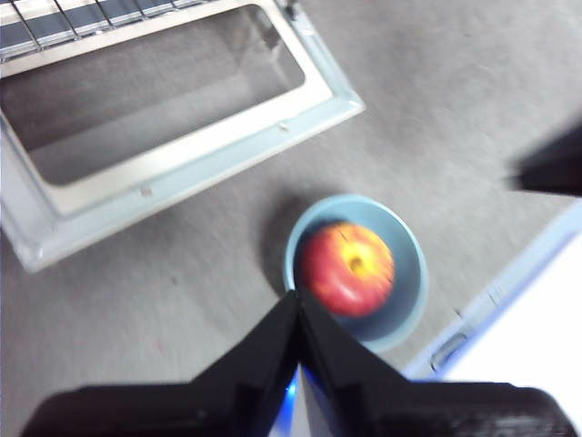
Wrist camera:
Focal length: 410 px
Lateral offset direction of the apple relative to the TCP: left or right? Pretty sure it's right.
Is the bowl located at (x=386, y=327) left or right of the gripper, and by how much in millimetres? 71 mm to the right or so.
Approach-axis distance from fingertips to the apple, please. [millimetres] Roughly 176 mm ahead of the tips.
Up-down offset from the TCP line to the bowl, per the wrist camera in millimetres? Looks like 127 mm down.
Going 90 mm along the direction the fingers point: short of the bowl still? Yes.
